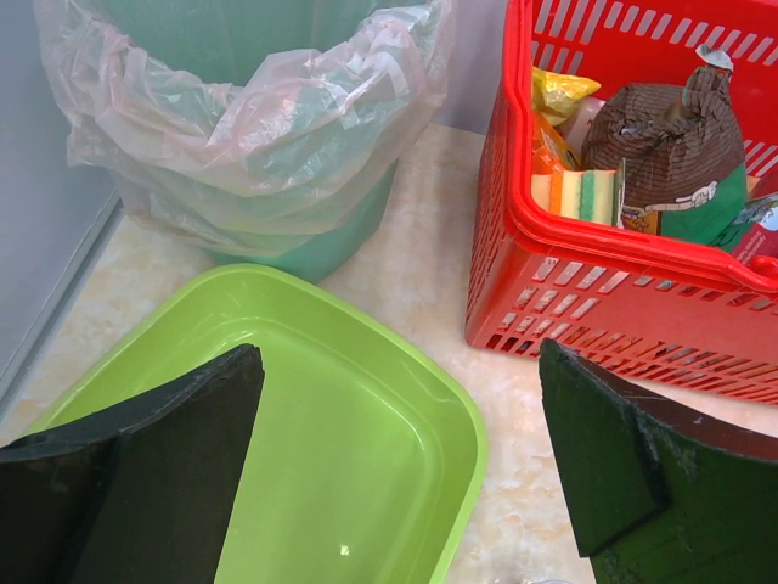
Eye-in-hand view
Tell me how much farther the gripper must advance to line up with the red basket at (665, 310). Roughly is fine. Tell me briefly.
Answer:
That'd be 12 centimetres.
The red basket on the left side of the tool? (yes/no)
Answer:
no
